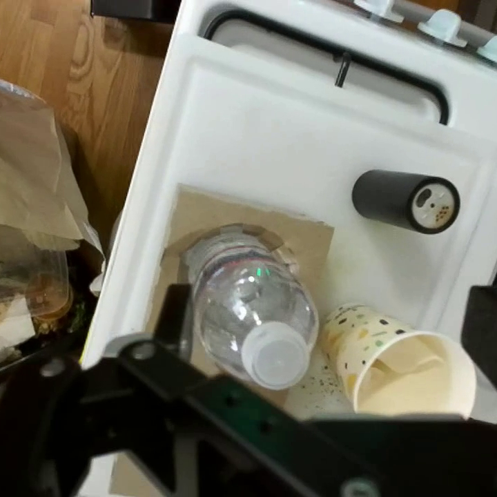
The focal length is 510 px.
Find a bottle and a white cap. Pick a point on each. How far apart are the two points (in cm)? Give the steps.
Bottle: pixel (256, 322), depth ≈ 23.6 cm
White cap: pixel (274, 353), depth ≈ 21.7 cm
Offset in the image plane ≈ 1.3 cm
Depth offset = 23.6 − 21.7 = 1.9 cm
Distance = √(offset in the image plane² + depth offset²) = √(1.3² + 1.9²) = 2.3 cm
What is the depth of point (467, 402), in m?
0.346
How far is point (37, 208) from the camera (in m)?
0.543
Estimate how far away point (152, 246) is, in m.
0.404
